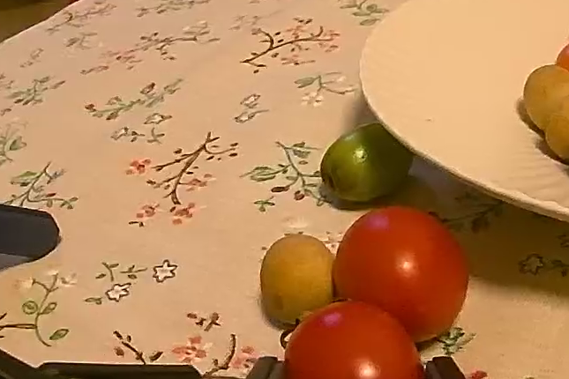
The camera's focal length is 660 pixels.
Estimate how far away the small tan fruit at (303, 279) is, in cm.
20.8
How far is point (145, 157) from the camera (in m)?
0.283
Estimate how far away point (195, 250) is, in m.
0.233
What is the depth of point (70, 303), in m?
0.218
